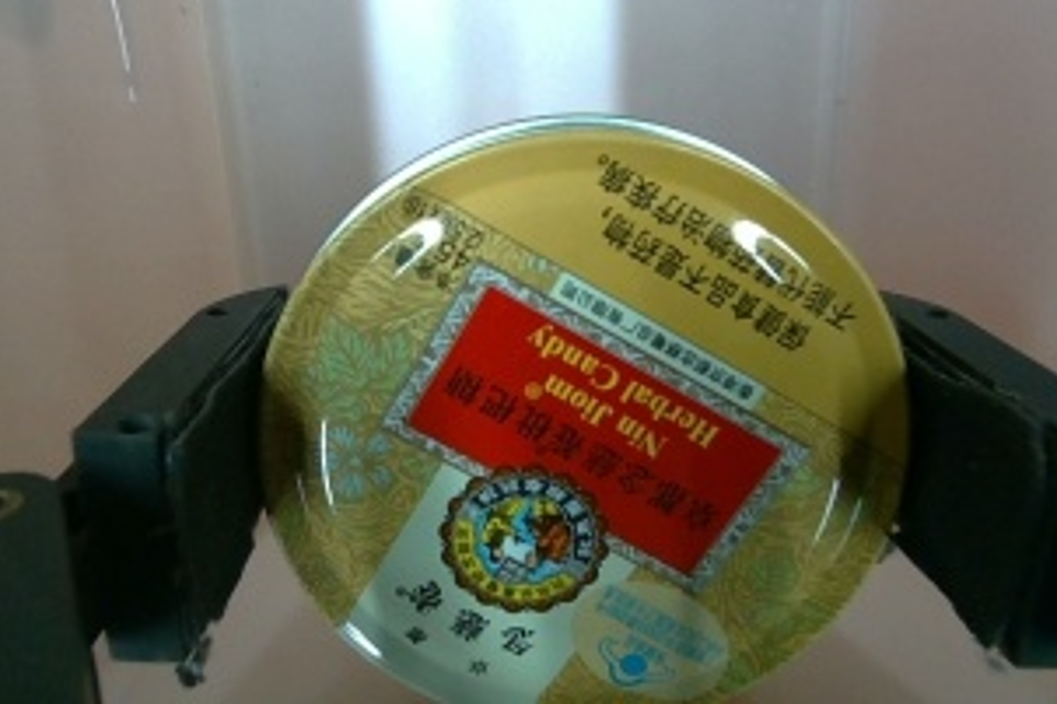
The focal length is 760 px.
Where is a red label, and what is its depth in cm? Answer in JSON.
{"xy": [537, 397], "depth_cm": 6.9}
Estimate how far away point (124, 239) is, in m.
0.183
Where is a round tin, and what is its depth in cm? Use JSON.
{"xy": [582, 450], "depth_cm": 7.0}
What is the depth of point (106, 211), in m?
0.181
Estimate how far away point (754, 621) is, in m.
0.074
